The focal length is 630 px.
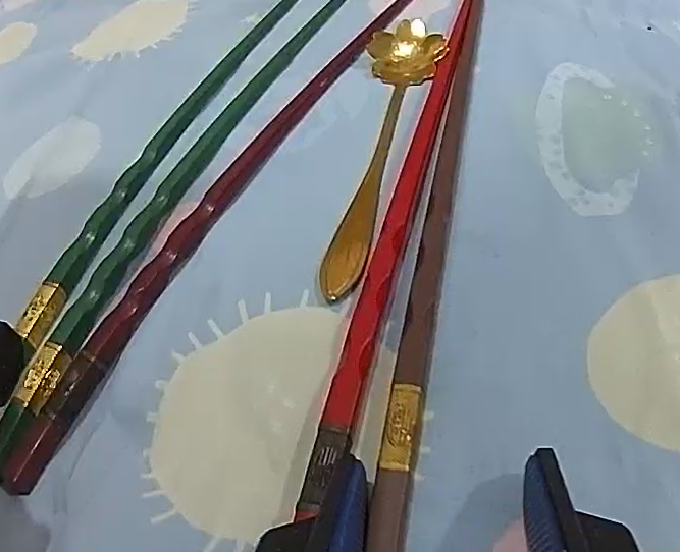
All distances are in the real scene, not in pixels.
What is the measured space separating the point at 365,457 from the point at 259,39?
0.193m

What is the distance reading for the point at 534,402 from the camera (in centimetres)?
13.1

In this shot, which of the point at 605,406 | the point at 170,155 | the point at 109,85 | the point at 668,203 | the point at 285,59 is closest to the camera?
the point at 605,406

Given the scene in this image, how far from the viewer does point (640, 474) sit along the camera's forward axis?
0.379ft

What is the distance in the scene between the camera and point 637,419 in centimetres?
12.3

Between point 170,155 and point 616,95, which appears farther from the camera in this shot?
point 170,155

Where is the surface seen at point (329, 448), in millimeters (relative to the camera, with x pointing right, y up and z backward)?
(-3, -36, -131)

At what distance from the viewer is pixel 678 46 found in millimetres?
206

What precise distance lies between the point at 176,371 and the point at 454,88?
12.9cm

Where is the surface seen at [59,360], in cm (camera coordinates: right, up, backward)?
(-7.9, -2.2, -16.3)

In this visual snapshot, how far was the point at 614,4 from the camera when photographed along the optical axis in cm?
23.3

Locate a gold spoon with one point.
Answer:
[378, 173]

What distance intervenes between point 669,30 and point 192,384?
0.218 metres

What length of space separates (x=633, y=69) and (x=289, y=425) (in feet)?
0.555

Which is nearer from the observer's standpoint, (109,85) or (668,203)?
(668,203)

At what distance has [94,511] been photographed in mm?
133

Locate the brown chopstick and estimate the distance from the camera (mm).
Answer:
(434, 244), 163 mm

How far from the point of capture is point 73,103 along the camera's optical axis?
0.259 metres

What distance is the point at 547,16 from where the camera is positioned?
0.233m
